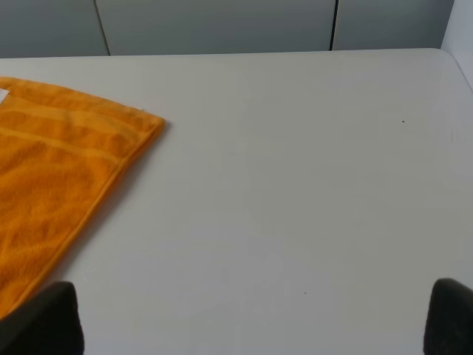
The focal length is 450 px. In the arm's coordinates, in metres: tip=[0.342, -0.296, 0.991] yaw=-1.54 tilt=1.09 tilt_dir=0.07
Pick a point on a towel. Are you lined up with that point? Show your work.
Towel: pixel (60, 186)
Spot straight below the gripper: below the picture
Error right in the picture ≈ -0.192 m
Error up in the picture ≈ 0.246 m
Picture right, in the arm's axes = (cos(yaw), sin(yaw)) = (cos(-1.54), sin(-1.54)) = (0.031, -1.000)
Picture up, in the arm's axes = (-sin(yaw), cos(yaw)) = (1.000, 0.031)
Move = error right * picture right + error up * picture up = -0.192 * (0.031, -1.000) + 0.246 * (1.000, 0.031) = (0.240, 0.200) m
New position = tip + move = (0.342, -0.296) + (0.240, 0.200) = (0.582, -0.096) m
Length of the move = sqrt(0.240^2 + 0.200^2) = 0.312 m
Lined up (within 0.02 m)? 0.312 >= 0.02, so no
